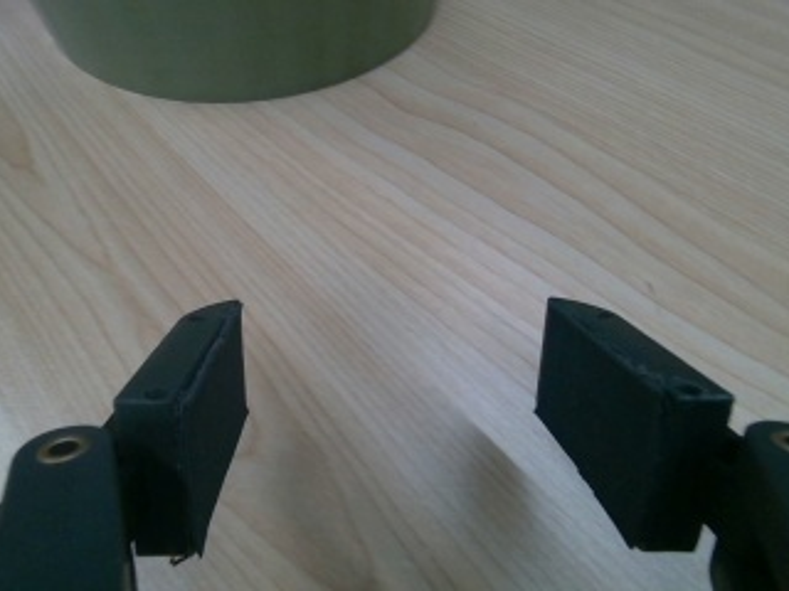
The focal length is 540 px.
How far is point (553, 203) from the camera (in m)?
0.16
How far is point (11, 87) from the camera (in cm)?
18.9
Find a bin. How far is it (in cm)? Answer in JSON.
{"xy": [230, 48], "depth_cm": 16.6}
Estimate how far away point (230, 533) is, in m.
0.11
